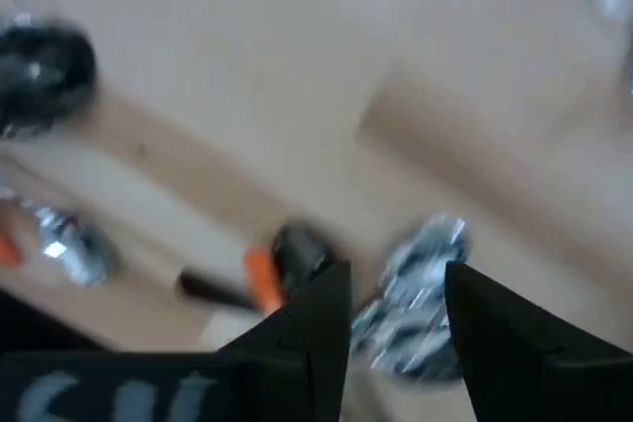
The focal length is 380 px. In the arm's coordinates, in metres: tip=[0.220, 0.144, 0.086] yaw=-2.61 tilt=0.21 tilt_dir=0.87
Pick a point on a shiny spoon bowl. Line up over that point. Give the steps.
Shiny spoon bowl: at (77, 250)
Where the gripper would land: (420, 177)
Error right in the image ≈ -0.198 m
Error up in the image ≈ -0.053 m
Image right, in the arm's axes = (cos(yaw), sin(yaw)) = (cos(-2.61), sin(-2.61)) = (-0.862, -0.507)
Image up, in the arm's axes = (-sin(yaw), cos(yaw)) = (0.507, -0.862)
Move = error right × image right + error up × image up = -0.198 × (-0.862, -0.507) + (-0.053) × (0.507, -0.862) = (0.144, 0.146) m
Target = tip + move = (0.220, 0.144) + (0.144, 0.146) = (0.364, 0.290) m
Length of the move = √(0.144² + 0.146²) = 0.205 m
Lined up already (within 0.02 m)? 0.205 ≥ 0.02, so no
